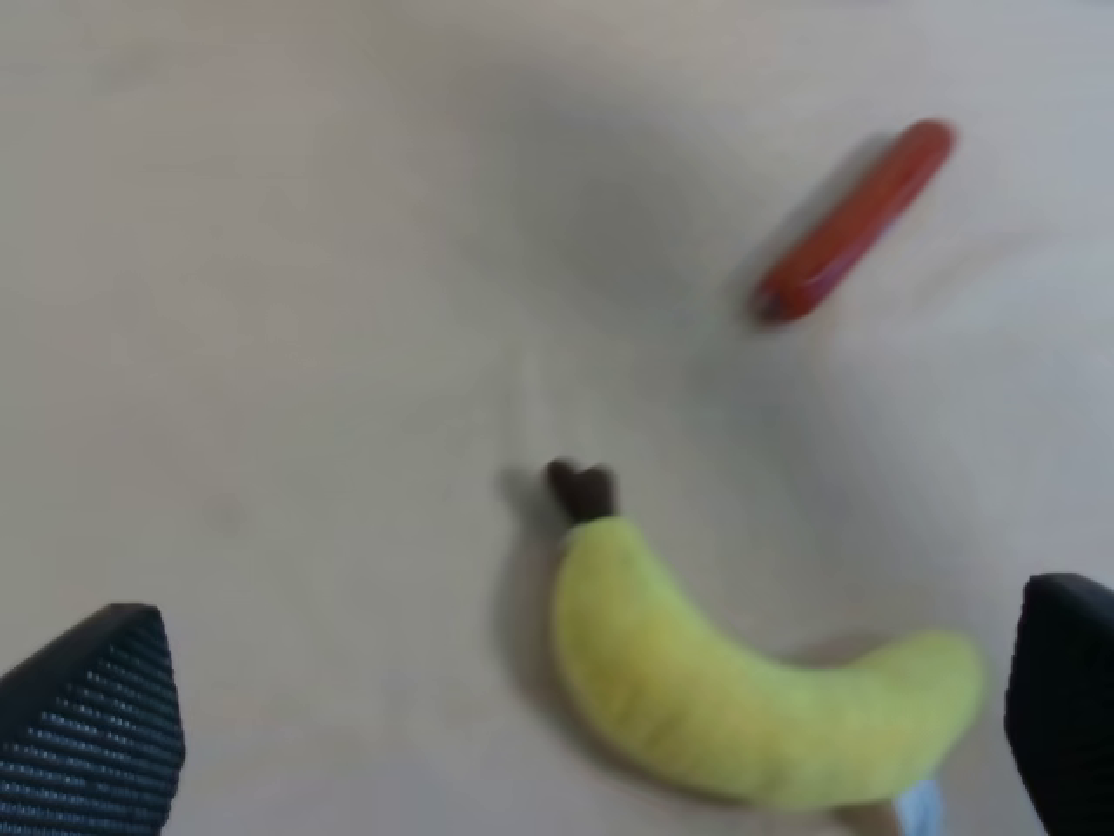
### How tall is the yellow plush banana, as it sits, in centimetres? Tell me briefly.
I'd say 4.8 cm.

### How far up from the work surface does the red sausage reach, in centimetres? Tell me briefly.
It's 2.2 cm tall.

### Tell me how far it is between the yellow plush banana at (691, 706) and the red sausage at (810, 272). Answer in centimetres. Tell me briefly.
I get 22.2 cm.

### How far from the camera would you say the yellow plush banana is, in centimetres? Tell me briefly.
It's 33.9 cm away.

